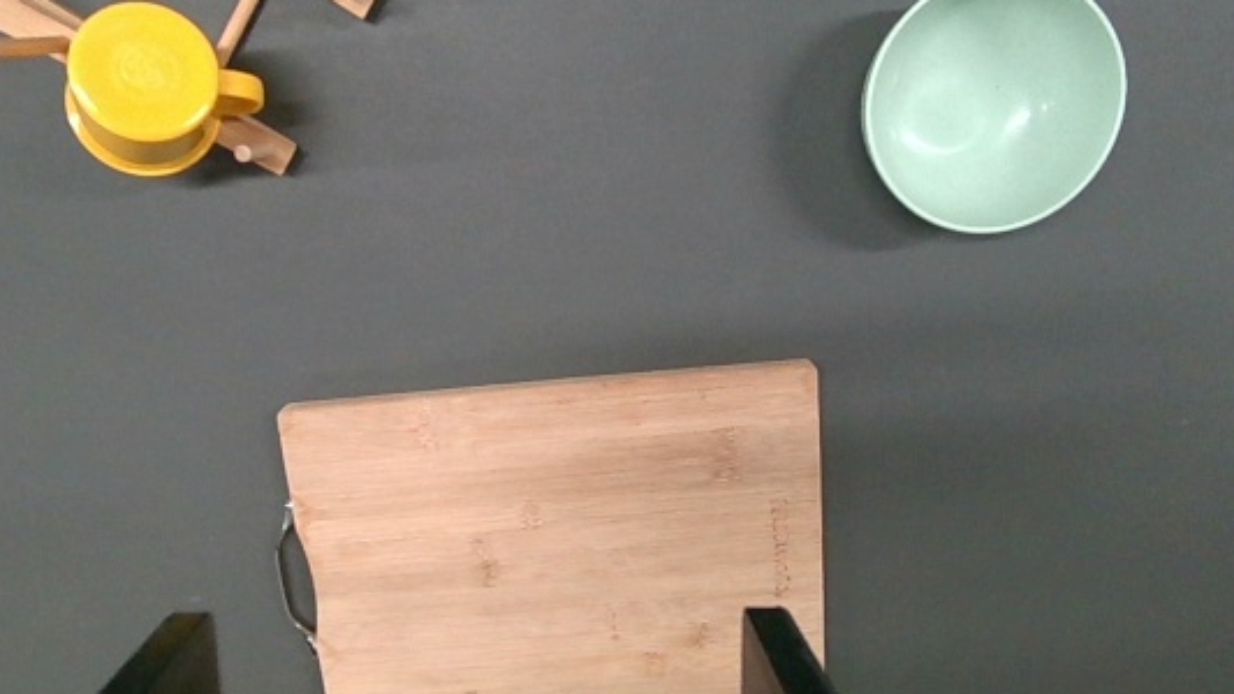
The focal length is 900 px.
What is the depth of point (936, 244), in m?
0.53
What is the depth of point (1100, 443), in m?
0.56
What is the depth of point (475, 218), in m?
0.54
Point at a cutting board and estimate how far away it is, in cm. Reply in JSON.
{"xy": [540, 556], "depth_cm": 57.1}
